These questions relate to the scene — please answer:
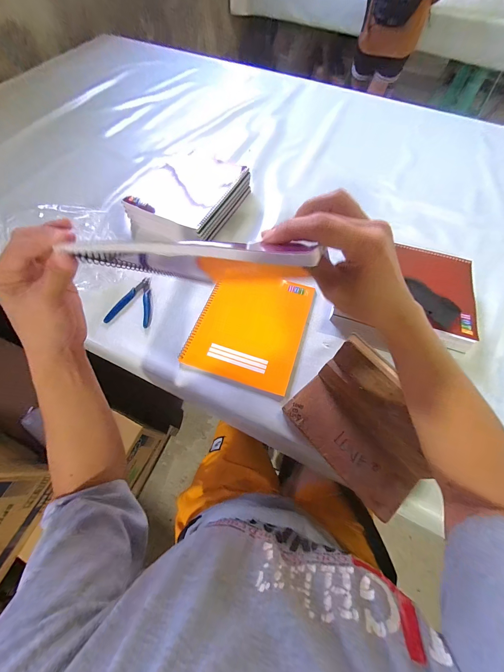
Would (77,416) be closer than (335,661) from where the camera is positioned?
No

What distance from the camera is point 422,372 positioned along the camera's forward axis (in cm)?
22.3

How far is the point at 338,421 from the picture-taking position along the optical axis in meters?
0.421

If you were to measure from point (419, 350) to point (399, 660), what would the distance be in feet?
0.683

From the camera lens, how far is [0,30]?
94.1 centimetres

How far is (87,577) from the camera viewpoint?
0.686ft

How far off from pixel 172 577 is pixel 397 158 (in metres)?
1.048

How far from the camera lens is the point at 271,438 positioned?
0.441 m

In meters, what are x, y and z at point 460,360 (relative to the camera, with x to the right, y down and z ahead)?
(0.393, 0.047, 0.494)

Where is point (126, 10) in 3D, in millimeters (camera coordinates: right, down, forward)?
(-589, -1521, 1227)

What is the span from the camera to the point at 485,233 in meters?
0.647

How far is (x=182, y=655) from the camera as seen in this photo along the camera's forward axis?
6.45 inches

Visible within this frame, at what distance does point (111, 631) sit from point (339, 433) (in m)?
0.334

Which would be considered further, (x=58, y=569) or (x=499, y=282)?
(x=499, y=282)

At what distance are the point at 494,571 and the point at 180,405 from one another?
112.2cm

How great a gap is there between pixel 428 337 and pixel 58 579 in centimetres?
35.0

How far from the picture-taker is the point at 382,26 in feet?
4.643

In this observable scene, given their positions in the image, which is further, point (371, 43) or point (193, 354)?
point (371, 43)

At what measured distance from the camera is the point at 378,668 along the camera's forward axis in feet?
0.537

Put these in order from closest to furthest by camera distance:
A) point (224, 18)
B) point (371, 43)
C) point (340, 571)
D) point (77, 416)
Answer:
point (340, 571), point (77, 416), point (371, 43), point (224, 18)

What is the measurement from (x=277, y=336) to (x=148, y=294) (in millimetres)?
279

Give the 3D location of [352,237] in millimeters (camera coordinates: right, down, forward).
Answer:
(66, -64, 171)

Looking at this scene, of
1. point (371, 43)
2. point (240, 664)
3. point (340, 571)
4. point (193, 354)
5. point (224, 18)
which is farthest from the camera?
point (224, 18)
